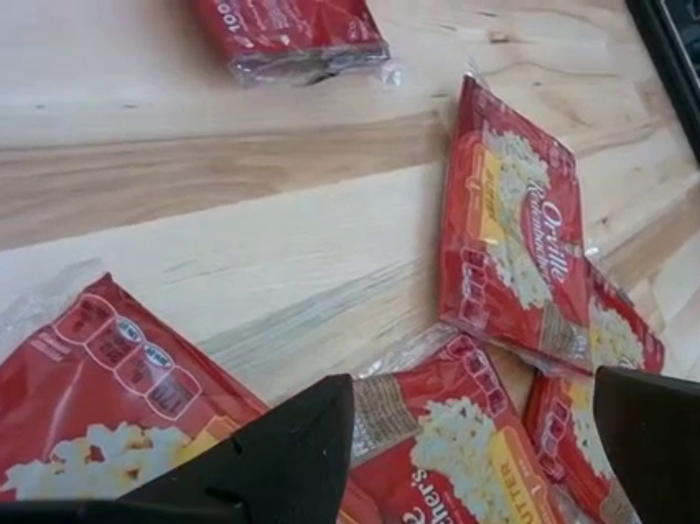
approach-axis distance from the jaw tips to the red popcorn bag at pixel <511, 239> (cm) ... 18.2
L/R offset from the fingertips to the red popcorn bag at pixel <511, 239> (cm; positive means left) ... -3.6
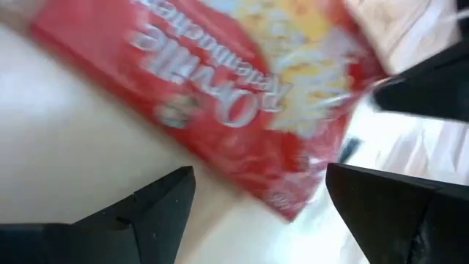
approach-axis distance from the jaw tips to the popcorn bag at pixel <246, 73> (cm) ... 2.0
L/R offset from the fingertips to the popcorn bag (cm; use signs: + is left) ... +0.5
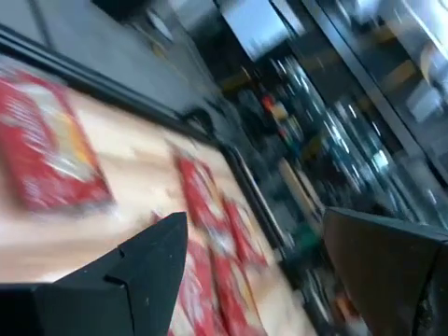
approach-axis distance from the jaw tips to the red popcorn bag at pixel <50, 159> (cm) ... 14.8
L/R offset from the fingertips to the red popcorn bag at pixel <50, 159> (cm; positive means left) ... +16.1
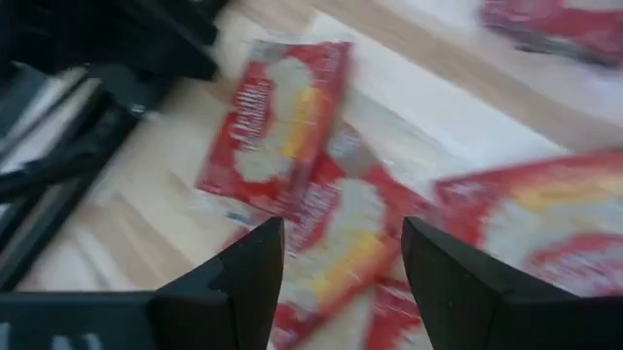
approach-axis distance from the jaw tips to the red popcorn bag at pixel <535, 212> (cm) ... 6.2
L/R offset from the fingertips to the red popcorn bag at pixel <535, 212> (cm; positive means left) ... -11.4
